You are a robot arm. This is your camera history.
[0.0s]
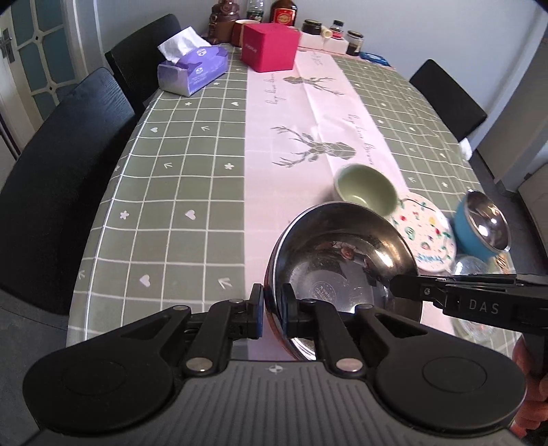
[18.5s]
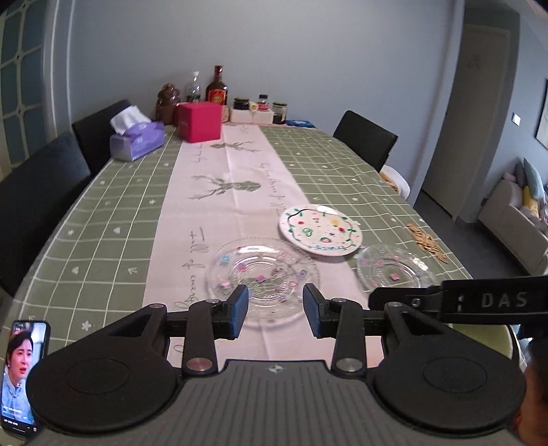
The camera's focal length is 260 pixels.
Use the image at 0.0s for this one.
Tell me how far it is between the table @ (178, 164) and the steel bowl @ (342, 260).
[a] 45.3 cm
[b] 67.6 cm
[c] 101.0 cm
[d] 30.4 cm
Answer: d
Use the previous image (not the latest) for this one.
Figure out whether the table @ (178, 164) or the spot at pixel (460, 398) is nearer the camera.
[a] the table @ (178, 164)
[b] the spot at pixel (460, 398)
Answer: b
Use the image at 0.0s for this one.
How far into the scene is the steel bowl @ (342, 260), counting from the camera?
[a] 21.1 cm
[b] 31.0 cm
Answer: a
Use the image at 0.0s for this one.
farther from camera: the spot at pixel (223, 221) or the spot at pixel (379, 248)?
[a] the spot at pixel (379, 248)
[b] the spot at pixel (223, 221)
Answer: b
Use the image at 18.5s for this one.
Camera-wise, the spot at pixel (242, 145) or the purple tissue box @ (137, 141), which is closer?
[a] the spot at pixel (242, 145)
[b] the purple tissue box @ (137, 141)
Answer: b
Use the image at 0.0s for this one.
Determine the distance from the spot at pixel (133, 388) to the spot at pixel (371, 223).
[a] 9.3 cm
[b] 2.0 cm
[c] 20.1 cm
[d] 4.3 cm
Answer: c
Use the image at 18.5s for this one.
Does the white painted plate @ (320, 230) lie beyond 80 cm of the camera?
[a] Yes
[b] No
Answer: b
